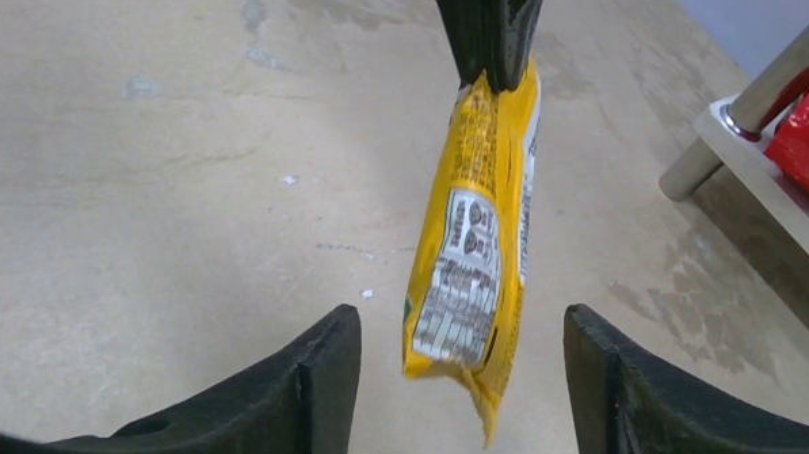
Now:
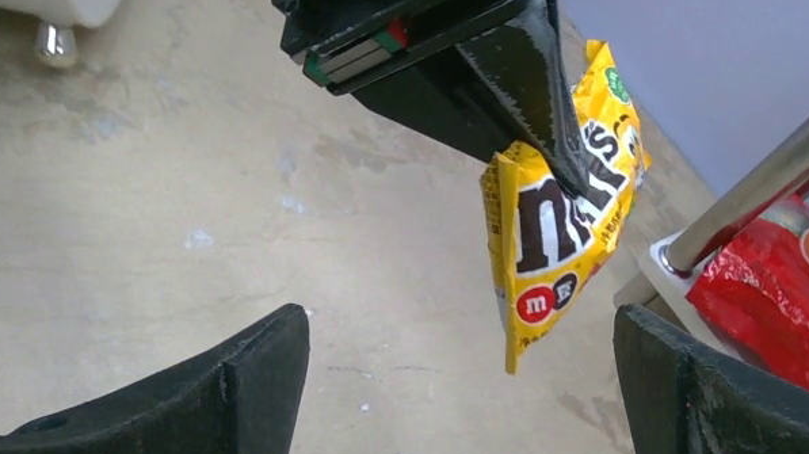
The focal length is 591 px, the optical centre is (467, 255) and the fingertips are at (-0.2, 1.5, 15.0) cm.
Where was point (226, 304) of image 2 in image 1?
[178, 165]
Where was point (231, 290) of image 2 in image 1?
[183, 149]
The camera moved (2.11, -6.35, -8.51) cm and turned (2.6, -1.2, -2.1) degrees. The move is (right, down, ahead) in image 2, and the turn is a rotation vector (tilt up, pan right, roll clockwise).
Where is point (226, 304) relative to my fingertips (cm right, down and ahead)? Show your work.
Same point in image 1: (178, 165)
Lens distortion: small
Without the rotation = (178, 165) rotated by (-2.6, 1.2, 2.1) degrees = (198, 183)
Shift in y = 183 - 304 = -121 px
Pixels from centre = 183 - 255 = -72 px
Depth = (focal length · move down - pixels from centre · move ahead) / shift = (591 · (-6.35) - (-72) · (-8.51)) / (-121) = (-3752.85 - 612.72) / (-121) = -4365.57 / (-121) = 36.1 cm
Right of the camera = (x - centre x) · depth / focal length = (226 - 467) · 36.1 / 591 = -14.7 cm
Down from the camera = (y - centre y) · depth / focal length = (304 - 255) · 36.1 / 591 = 3.0 cm
Offset = (right, down, depth) - fingertips = (-14.7, 3.0, 36.1) - (-0.2, 1.5, 15.0) = (-14.5, 1.5, 21.1) cm
Would closing now pinch that exact spot? no
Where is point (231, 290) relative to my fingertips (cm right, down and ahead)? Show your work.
Same point in image 1: (183, 149)
Lens distortion: small
Without the rotation = (183, 149) rotated by (-2.6, 1.2, 2.1) degrees = (204, 167)
Shift in y = 167 - 290 = -123 px
Pixels from centre = 167 - 255 = -88 px
Depth = (focal length · move down - pixels from centre · move ahead) / shift = (591 · (-6.35) - (-88) · (-8.51)) / (-123) = (-3752.85 - 748.88) / (-123) = -4501.73 / (-123) = 36.6 cm
Right of the camera ≈ -14.8 cm
Down from the camera ≈ 2.2 cm
Offset = (right, down, depth) - fingertips = (-14.8, 2.2, 36.6) - (-0.2, 1.5, 15.0) = (-14.6, 0.7, 21.6) cm
Would closing now pinch that exact spot? no
